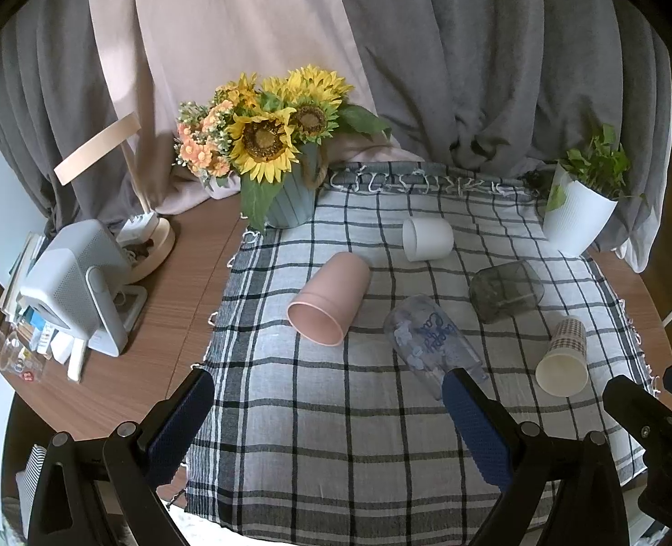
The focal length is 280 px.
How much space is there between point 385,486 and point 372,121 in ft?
1.697

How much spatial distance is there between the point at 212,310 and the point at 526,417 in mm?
448

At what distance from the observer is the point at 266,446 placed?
0.814 feet

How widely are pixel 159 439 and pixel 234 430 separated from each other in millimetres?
247

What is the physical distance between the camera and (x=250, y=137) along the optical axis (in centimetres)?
29.7

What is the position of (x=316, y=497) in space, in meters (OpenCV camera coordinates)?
(-0.018, 0.220, 0.209)

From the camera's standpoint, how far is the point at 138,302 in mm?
390

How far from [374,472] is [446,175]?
1.742 ft

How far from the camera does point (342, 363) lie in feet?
1.020

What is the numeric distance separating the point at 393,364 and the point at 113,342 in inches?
15.55

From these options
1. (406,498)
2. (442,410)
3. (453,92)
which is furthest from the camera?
(453,92)

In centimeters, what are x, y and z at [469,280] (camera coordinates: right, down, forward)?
(19.6, 0.9, 37.8)

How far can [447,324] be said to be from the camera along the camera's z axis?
0.261m

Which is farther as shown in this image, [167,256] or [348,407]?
[167,256]

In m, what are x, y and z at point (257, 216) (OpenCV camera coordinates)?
(-0.107, -0.078, 0.367)

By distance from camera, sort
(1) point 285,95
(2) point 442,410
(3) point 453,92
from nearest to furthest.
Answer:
(2) point 442,410, (1) point 285,95, (3) point 453,92

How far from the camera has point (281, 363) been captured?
1.035ft

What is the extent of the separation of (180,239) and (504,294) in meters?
0.578

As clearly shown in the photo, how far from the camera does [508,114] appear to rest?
14.17 inches

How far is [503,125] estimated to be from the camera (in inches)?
15.14

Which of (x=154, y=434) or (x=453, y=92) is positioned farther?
(x=453, y=92)

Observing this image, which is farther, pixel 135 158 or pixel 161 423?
pixel 135 158

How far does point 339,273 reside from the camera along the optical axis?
0.325m
